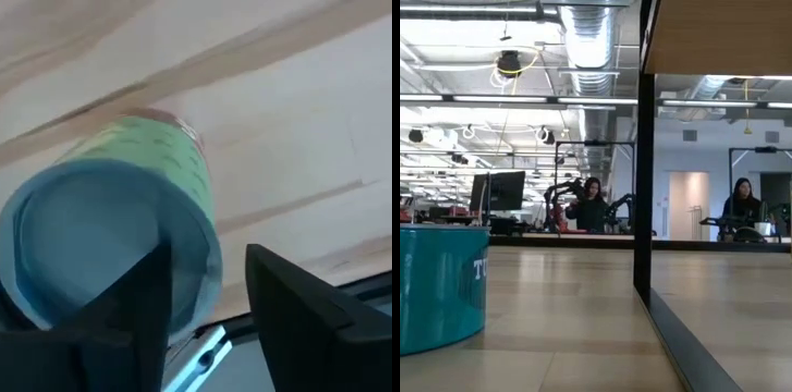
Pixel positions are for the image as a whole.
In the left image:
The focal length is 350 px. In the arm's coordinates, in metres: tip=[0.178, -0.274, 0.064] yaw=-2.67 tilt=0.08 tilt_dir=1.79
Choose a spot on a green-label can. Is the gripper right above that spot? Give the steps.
Green-label can: pixel (112, 251)
Going straight down, the gripper lands at: (207, 261)
Offset right in the picture ≈ -0.028 m
Offset up in the picture ≈ 0.006 m
Picture right, in the arm's axes = (cos(yaw), sin(yaw)) = (cos(-2.67), sin(-2.67)) = (-0.891, -0.454)
Picture up, in the arm's axes = (-sin(yaw), cos(yaw)) = (0.454, -0.891)
Move = offset right × picture right + offset up × picture up = -0.028 × (-0.891, -0.454) + 0.006 × (0.454, -0.891) = (0.028, 0.007) m
New position = tip + move = (0.178, -0.274) + (0.028, 0.007) = (0.206, -0.267) m
Length of the move = √(0.028² + 0.007²) = 0.029 m
Lined up (within 0.02 m)? 0.029 ≥ 0.02, so no
